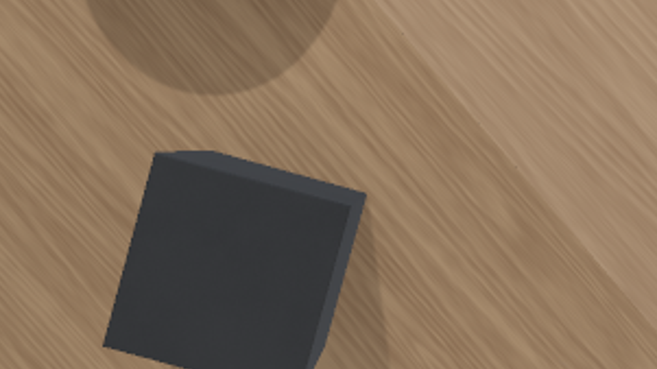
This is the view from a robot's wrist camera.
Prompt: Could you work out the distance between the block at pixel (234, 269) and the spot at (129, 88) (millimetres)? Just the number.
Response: 93

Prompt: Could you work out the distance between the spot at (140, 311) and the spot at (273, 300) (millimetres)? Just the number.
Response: 37

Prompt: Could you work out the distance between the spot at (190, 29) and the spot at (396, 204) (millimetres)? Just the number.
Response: 94

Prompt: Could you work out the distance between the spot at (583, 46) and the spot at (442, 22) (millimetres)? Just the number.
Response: 50

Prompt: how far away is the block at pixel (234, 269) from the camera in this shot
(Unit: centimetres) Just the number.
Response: 22.0

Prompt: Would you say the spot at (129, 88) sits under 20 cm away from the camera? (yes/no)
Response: no

